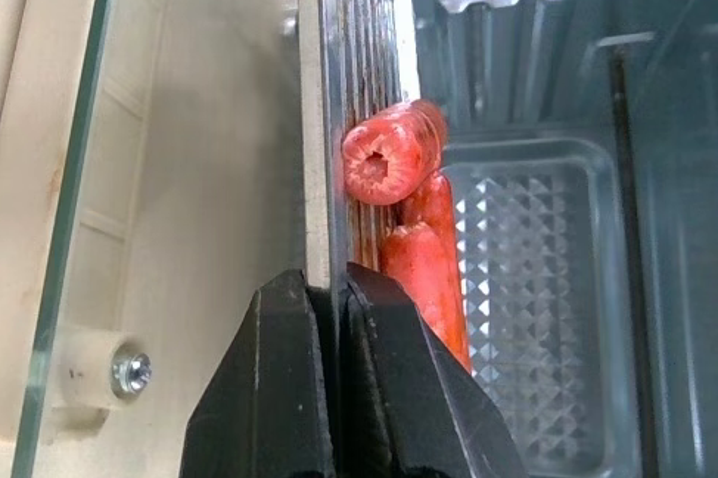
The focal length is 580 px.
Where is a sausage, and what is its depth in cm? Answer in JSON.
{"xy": [389, 149], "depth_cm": 10.3}
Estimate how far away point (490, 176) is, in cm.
35.3
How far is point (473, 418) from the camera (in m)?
0.062
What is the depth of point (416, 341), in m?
0.068
